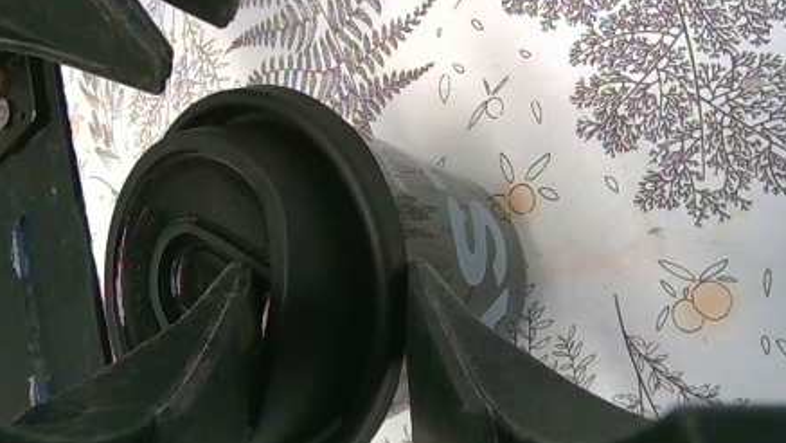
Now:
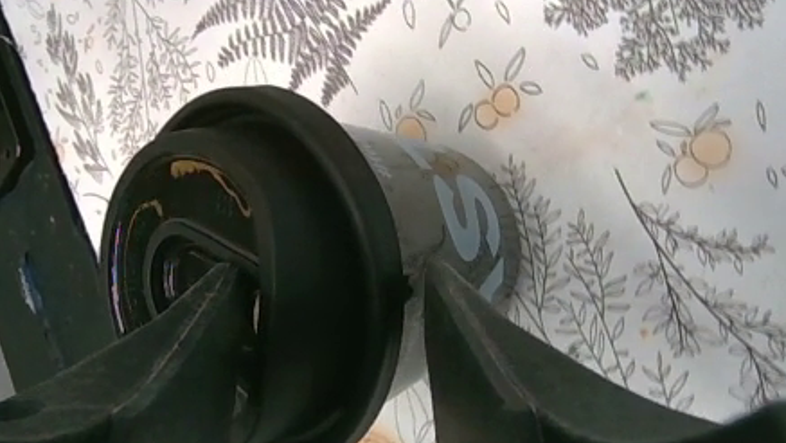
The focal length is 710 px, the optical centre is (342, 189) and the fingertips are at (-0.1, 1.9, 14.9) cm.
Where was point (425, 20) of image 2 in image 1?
[459, 99]
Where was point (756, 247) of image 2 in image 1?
[735, 407]
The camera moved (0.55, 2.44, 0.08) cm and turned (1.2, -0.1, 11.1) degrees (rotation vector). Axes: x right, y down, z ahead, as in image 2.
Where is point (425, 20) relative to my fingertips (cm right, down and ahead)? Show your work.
Match in image 1: (459, 99)
Lens distortion: small
Corrected for the turn = (459, 99) rotated by (-1.2, 0.1, -11.1) degrees = (442, 93)
Parallax in y = 93 - 20 = 73 px
Pixels from centre = 93 - 189 = -96 px
Depth = (focal length × move down - pixels from centre × move ahead) / parallax = (710 × 2.44 - (-96) × 0.08) / 73 = (1732.4 - (-7.68)) / 73 = 1740.08 / 73 = 23.8 cm
Right of the camera = (x - centre x) × depth / focal length = (425 - 342) × 23.8 / 710 = 2.8 cm
Down from the camera = (y - centre y) × depth / focal length = (20 - 189) × 23.8 / 710 = -5.7 cm
From the fingertips = (right, down, depth) - fingertips = (2.8, -5.7, 23.8) - (-0.1, 1.9, 14.9) = (2.9, -7.6, 8.9) cm
Between the fingers? no
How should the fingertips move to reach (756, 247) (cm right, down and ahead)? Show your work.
Match in image 1: (735, 407)
Lens distortion: small
Corrected for the turn = (735, 407) rotated by (-1.2, 0.1, -11.1) degrees = (775, 343)
Parallax in y = 343 - 247 = 96 px
Pixels from centre = 343 - 189 = 154 px
Depth = (focal length × move down - pixels from centre × move ahead) / parallax = (710 × 2.44 - 154 × 0.08) / 96 = (1732.4 - 12.32) / 96 = 1720.08 / 96 = 17.9 cm
Right of the camera ≈ 10.6 cm
Down from the camera ≈ 1.5 cm
From the fingertips = (right, down, depth) - fingertips = (10.6, 1.5, 17.9) - (-0.1, 1.9, 14.9) = (10.7, -0.4, 3.0) cm
Between the fingers? no
